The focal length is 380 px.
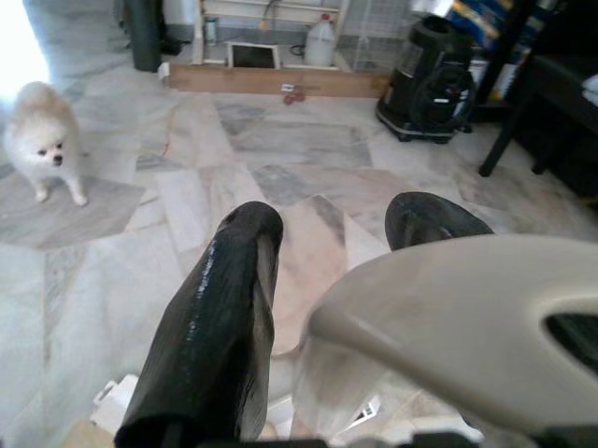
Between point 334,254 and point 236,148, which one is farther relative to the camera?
point 236,148

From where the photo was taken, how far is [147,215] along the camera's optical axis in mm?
1085

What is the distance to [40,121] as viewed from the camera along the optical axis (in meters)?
0.907

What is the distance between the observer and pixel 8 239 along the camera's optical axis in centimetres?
96.5

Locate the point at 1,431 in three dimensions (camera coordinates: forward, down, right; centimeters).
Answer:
(67.3, 38.9, -53.3)

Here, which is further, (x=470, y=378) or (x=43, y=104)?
(x=43, y=104)

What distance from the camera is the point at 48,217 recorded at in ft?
3.378

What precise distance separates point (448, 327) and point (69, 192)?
125.2cm

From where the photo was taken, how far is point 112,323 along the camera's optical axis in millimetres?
844

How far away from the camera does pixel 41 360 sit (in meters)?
0.768

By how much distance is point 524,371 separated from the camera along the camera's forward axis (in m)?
0.073

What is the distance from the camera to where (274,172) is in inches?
51.49

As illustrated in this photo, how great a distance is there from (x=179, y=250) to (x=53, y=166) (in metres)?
0.375

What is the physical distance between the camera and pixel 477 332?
8.3 centimetres

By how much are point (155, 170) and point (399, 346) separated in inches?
49.61

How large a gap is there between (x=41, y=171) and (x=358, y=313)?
3.615ft

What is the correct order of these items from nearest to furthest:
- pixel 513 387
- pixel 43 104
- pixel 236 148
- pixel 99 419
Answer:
pixel 513 387 < pixel 99 419 < pixel 43 104 < pixel 236 148

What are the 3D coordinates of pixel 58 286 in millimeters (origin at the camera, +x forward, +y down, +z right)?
(891, 169, -575)

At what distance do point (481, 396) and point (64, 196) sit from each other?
125.8 centimetres

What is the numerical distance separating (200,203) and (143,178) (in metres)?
0.214

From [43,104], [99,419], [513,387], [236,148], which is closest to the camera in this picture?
[513,387]

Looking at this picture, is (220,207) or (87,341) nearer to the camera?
(87,341)

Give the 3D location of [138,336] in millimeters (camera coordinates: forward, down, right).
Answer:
(831, 269, -357)
